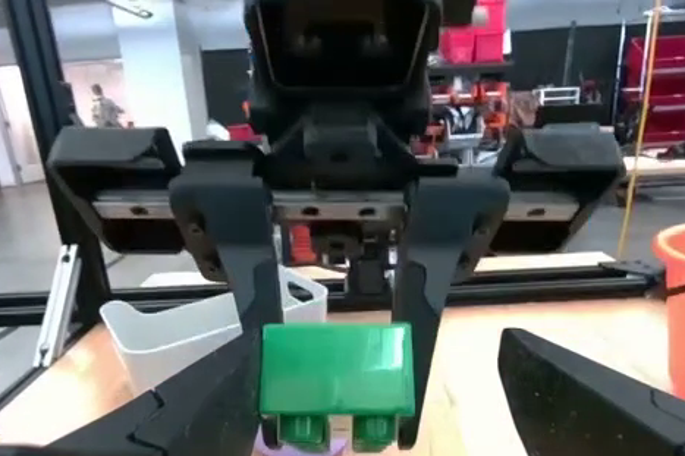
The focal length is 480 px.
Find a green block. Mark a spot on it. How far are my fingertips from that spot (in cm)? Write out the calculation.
Where the fingertips would meet: at (381, 347), depth ≈ 10.9 cm
Green block: at (338, 371), depth ≈ 10.0 cm
Ahead = object depth - fingertip depth = 10.0 - 10.9 = -0.9 cm
Right of the fingertips ≈ -1.0 cm
Down from the fingertips ≈ 0.4 cm
Straight-line distance = sqrt(ahead^2 + right^2 + down^2) = sqrt((-0.9)^2 + (-1.0)^2 + 0.4^2) = 1.4 cm
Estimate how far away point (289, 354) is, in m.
0.102
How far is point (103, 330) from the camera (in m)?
0.601
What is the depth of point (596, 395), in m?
0.071
